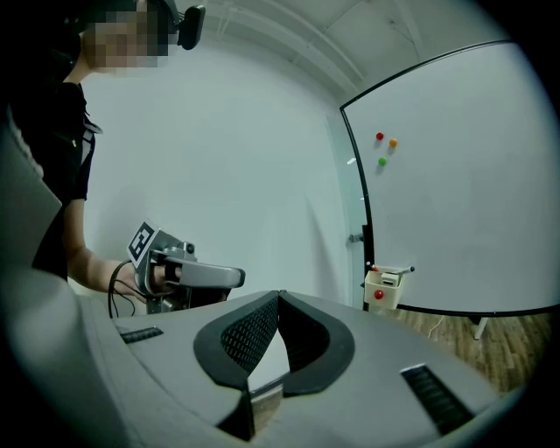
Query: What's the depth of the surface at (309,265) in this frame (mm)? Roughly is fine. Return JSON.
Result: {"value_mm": 862}
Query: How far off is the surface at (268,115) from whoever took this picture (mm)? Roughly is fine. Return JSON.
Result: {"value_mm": 802}
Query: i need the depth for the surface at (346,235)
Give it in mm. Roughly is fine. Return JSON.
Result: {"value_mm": 1134}
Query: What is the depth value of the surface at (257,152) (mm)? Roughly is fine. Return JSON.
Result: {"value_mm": 734}
